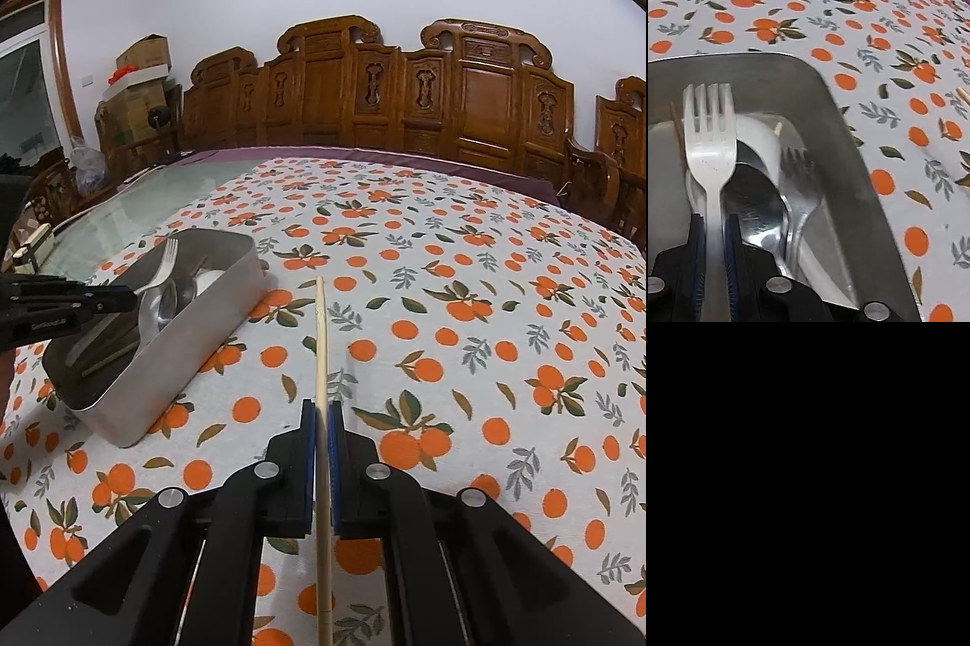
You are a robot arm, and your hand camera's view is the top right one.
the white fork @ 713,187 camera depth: 134 mm
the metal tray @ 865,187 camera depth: 157 mm
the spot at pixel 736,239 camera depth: 99 mm
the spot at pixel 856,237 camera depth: 170 mm
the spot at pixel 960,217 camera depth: 226 mm
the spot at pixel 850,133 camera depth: 165 mm
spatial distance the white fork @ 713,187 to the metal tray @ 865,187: 74 mm
